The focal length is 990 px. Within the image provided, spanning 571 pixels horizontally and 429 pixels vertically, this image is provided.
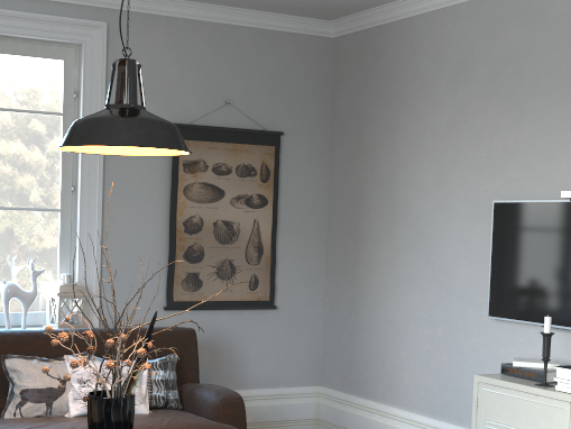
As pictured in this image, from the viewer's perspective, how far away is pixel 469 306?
5437mm

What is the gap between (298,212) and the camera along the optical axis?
6.53 m

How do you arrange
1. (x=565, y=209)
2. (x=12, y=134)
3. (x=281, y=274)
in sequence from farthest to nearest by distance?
(x=281, y=274), (x=12, y=134), (x=565, y=209)

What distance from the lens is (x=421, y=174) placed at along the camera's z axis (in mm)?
5832

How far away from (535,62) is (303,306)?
2.27m

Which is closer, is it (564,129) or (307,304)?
(564,129)

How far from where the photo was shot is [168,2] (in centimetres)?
598

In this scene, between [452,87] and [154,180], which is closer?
[452,87]

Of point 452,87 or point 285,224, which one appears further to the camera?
point 285,224

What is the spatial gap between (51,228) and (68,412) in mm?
1299

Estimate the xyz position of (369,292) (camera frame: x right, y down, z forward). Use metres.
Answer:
(0.52, 0.48, 6.21)

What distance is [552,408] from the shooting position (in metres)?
4.21

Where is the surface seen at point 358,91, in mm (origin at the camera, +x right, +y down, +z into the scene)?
(453, -771, 6395)

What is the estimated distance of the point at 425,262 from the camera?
5763 mm

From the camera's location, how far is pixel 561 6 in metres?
4.99

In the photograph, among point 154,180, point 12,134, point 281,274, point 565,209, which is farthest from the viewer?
point 281,274

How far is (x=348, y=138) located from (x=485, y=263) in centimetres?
149

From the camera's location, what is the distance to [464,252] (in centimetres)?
549

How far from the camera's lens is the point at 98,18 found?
581cm

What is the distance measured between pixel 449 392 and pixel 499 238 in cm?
94

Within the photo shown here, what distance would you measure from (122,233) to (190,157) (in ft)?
2.05

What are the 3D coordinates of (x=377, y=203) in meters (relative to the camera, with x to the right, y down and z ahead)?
(0.56, -0.06, 6.18)

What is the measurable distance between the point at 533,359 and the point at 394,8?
238 cm
